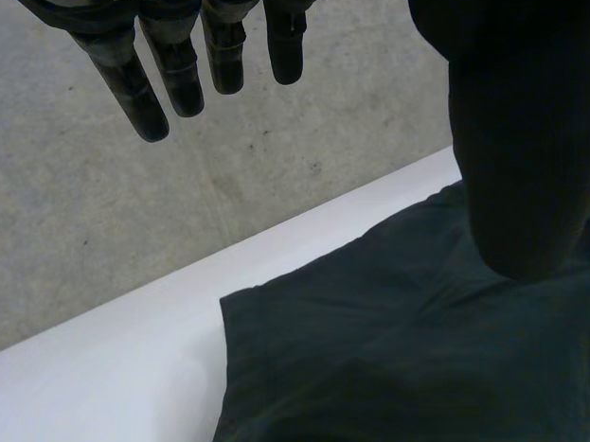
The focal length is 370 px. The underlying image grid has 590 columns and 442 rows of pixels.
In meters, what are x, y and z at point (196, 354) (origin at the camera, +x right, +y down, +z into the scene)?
(-0.108, 0.147, 0.408)

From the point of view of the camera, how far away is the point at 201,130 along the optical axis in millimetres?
636

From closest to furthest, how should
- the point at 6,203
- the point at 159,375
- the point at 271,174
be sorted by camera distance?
the point at 159,375 < the point at 6,203 < the point at 271,174

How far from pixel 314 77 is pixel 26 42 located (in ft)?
1.51

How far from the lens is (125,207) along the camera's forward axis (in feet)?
1.95

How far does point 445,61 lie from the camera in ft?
2.86

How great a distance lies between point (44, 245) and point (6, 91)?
0.724 ft

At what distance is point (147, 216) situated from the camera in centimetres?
61.0

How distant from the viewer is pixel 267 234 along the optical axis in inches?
26.55

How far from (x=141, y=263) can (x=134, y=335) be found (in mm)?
165

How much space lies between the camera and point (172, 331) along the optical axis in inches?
17.87

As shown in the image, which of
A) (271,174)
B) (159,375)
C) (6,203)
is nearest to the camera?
(159,375)

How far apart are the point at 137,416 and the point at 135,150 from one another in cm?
39.9

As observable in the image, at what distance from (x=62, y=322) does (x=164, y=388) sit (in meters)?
0.29

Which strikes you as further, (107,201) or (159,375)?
(107,201)

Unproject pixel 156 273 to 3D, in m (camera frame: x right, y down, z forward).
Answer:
(-0.232, 0.087, 0.623)

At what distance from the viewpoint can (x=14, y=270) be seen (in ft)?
1.76

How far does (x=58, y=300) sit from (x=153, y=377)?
27.3 cm

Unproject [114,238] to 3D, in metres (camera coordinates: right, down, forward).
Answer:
(-0.287, 0.027, 0.590)

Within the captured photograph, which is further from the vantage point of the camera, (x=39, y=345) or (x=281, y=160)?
(x=281, y=160)

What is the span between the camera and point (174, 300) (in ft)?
1.74

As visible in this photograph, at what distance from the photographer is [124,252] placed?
1.966ft
